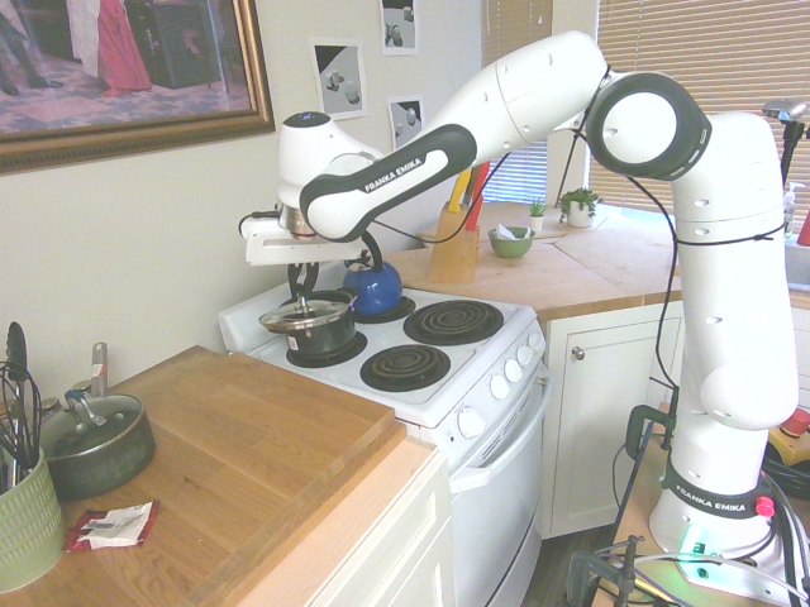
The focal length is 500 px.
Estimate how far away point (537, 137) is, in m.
0.626
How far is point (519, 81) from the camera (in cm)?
58.3
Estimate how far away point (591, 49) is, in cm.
55.9
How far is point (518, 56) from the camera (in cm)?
59.2
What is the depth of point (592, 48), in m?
0.561
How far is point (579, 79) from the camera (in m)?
0.564
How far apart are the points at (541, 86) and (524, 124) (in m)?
0.045
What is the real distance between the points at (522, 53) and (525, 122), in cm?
7.8
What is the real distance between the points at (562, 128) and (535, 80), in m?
0.072
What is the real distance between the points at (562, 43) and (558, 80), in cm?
4.1
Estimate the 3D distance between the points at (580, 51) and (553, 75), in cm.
3.6
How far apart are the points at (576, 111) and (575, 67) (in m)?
0.052
